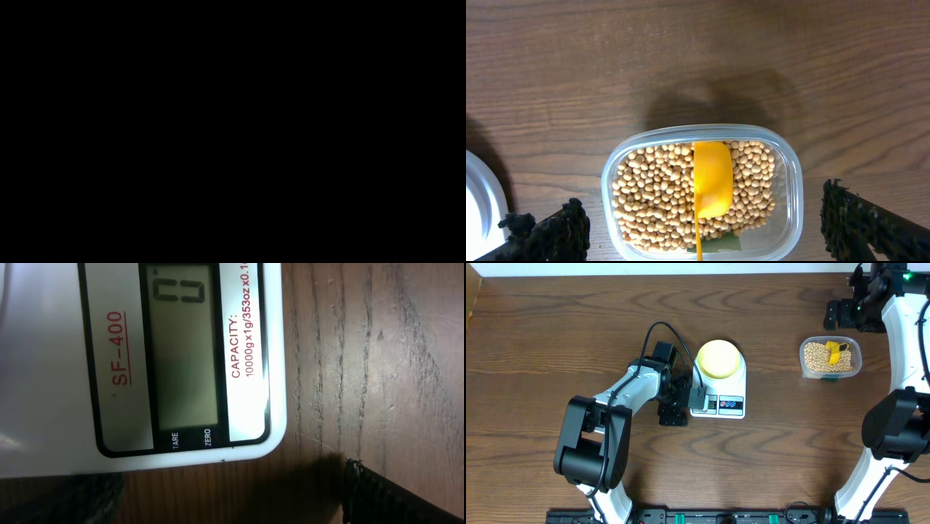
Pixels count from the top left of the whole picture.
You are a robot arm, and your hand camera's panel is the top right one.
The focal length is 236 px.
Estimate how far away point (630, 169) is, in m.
0.196
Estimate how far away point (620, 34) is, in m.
0.243
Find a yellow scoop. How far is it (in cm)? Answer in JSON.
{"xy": [713, 178], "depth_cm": 19.5}
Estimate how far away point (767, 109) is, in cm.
24.9
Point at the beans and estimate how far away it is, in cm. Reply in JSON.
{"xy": [654, 189], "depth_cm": 20.1}
